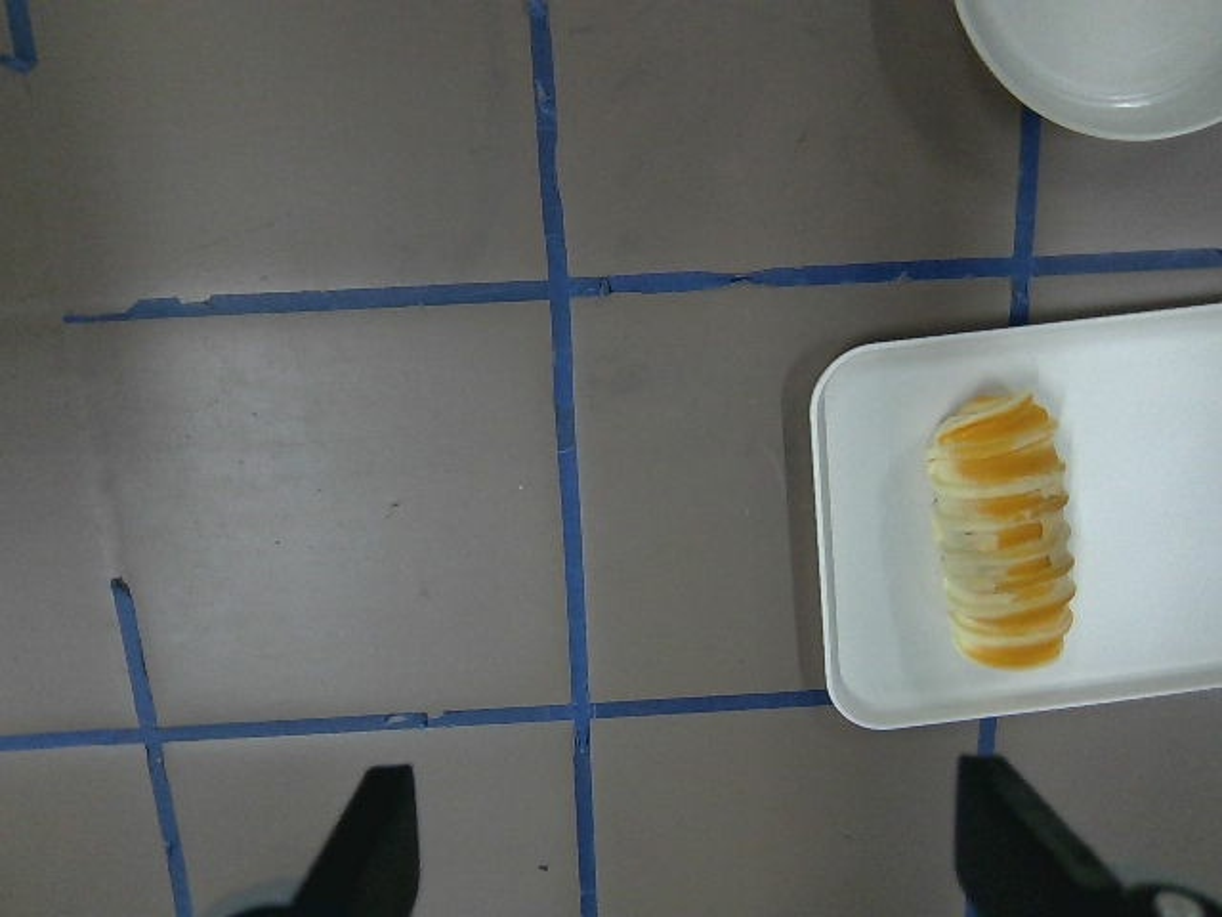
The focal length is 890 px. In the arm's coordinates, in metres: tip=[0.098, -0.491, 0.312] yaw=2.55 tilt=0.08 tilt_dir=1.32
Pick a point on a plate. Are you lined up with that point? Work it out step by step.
Plate: pixel (1131, 383)
Going straight down, the gripper lands at: (621, 455)
Error right in the image ~ 0.270 m
Error up in the image ~ 0.032 m
Image right, in the arm's axes = (cos(yaw), sin(yaw)) = (cos(2.55), sin(2.55)) = (-0.830, 0.558)
Image up, in the arm's axes = (-sin(yaw), cos(yaw)) = (-0.558, -0.830)
Move = error right * image right + error up * image up = 0.270 * (-0.830, 0.558) + 0.032 * (-0.558, -0.830) = (-0.242, 0.124) m
Goal = tip + move = (0.098, -0.491) + (-0.242, 0.124) = (-0.144, -0.367) m
Distance to move = sqrt((-0.242)**2 + 0.124**2) = 0.272 m
Lined up (within 0.02 m)? 0.272 >= 0.02, so no
